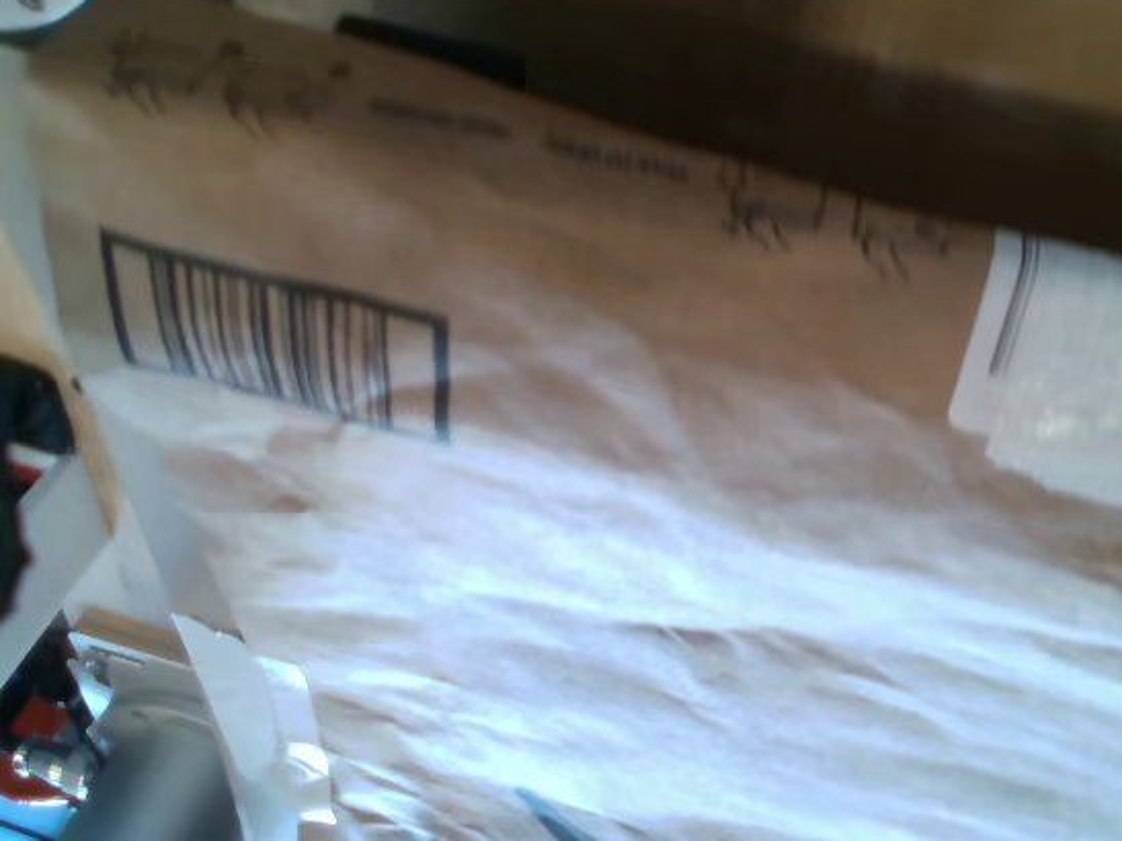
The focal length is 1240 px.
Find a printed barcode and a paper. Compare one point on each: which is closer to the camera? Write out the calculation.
Printed barcode: pixel (277, 333), depth ≈ 25.7 cm
Paper: pixel (616, 534), depth ≈ 28.3 cm
Comparison: 25.7 < 28.3
Closer to the camera: printed barcode
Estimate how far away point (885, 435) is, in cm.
23.6
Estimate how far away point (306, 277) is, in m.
0.247
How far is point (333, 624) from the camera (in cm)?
39.2
